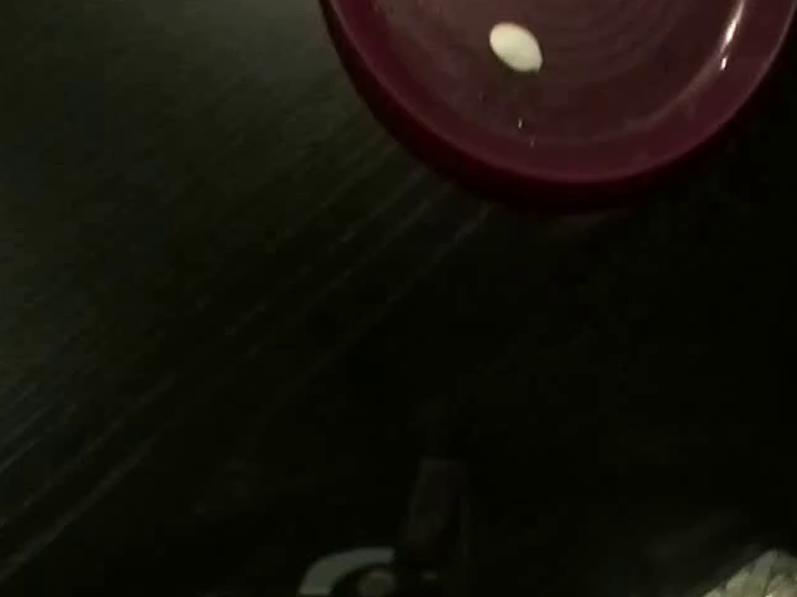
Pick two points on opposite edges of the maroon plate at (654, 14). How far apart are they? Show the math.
Actual size: about 16.0 cm
Opposite edges: (350, 62), (772, 62)
Size in pixels = 772 - 350 = 422 px
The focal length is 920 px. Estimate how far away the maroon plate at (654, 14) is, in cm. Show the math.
Depth = focal length * actual size / size in pixels = 920 * 16.0 / 422 = 34.9 cm
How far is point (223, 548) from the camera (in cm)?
35.5
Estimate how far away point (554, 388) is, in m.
0.38
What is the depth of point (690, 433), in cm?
39.2
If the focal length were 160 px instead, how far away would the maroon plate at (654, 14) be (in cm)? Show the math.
Depth = focal length * actual size / size in pixels = 160 * 16.0 / 422 = 6.1 cm
